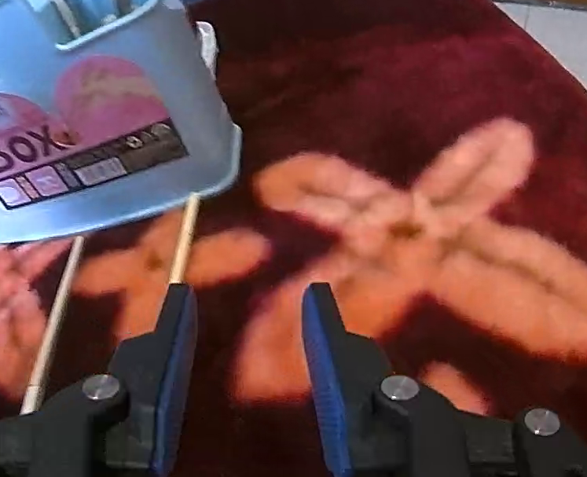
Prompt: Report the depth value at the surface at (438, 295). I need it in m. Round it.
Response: About 0.17 m from the camera.

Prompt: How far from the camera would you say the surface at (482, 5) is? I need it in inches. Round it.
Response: Approximately 12 in.

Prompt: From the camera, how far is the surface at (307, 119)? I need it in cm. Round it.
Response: The surface at (307, 119) sits about 27 cm away.

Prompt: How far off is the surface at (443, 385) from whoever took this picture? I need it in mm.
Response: Somewhere near 148 mm.

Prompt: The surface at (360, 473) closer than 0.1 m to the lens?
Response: Yes.

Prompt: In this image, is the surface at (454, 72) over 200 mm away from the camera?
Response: Yes.

